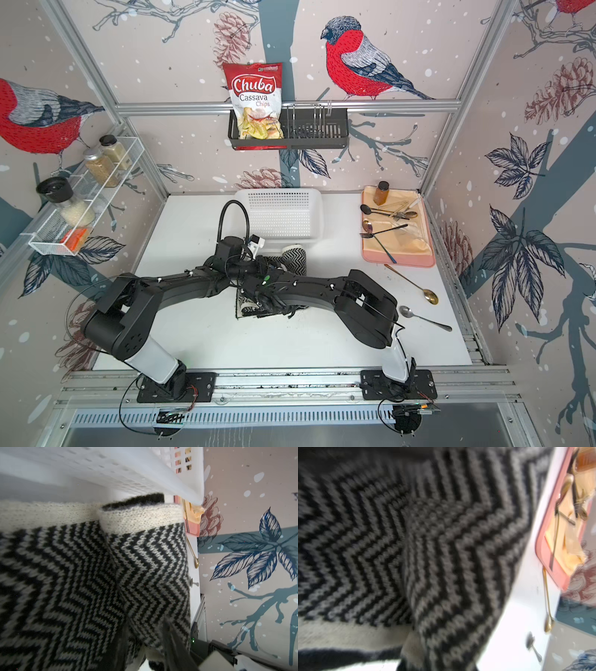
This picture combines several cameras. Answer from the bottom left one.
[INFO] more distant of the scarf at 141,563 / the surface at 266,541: the surface at 266,541
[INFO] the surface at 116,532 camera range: 3.3 inches
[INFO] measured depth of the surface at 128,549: 3.4 inches
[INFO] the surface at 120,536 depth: 3.3 inches
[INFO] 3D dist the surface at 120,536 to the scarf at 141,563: 0.9 inches
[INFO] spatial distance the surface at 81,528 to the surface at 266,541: 27.8 inches
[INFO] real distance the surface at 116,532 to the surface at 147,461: 1.8 inches
